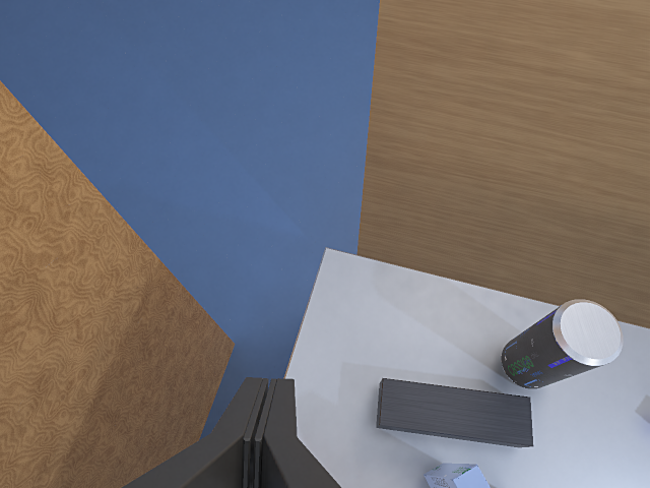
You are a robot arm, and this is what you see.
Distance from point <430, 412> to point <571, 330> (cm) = 15
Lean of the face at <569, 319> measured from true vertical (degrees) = 90
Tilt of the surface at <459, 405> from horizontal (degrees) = 0
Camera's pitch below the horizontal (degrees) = 64
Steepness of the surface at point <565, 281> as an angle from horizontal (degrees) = 90
